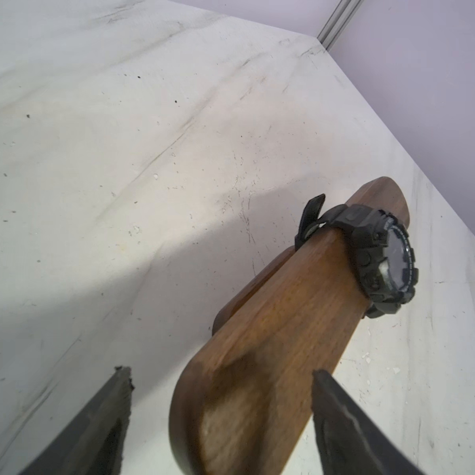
How far forward along the tool axis does the black round-faced watch sit relative to the gripper's fingertips? Use a full sentence. Answer: Looking down the gripper's axis, the fingertips are behind the black round-faced watch by 6.5 centimetres.
Sideways and up-down adjustment to point the claw at the black round-faced watch? Use a full sentence. Answer: To line the gripper up with the black round-faced watch, it should move 8.8 centimetres right and 0.9 centimetres up.
